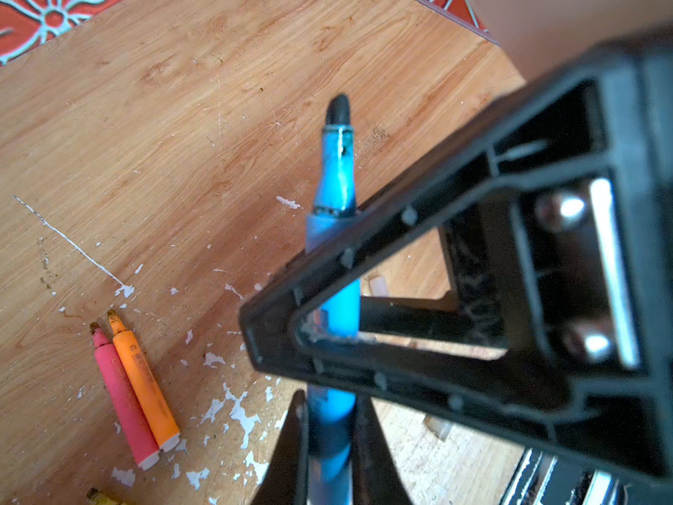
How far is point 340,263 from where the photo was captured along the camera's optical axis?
62 millimetres

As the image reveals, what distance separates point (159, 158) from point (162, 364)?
211 mm

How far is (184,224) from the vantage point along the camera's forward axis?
0.951ft

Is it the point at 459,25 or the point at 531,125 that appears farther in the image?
the point at 459,25

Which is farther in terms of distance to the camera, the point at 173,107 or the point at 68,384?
the point at 173,107

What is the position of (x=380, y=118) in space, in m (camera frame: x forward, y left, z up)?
(0.351, -0.054, 0.156)

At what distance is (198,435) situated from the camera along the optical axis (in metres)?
0.231

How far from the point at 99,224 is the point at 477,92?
0.473 m

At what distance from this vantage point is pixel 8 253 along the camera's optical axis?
269 mm

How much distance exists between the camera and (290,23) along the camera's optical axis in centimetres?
40.3

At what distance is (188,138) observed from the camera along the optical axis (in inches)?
12.84

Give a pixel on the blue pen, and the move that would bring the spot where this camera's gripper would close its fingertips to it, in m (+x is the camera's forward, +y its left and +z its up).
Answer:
(335,175), offset (-0.030, -0.004, 0.065)

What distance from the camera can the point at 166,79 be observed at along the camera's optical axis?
0.355 meters

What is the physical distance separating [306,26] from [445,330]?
45.9cm

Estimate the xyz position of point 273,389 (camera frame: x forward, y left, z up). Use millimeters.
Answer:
(245, 55, -109)

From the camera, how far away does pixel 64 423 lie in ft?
0.746

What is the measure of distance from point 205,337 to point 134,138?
242 millimetres

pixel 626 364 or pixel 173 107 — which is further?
pixel 173 107
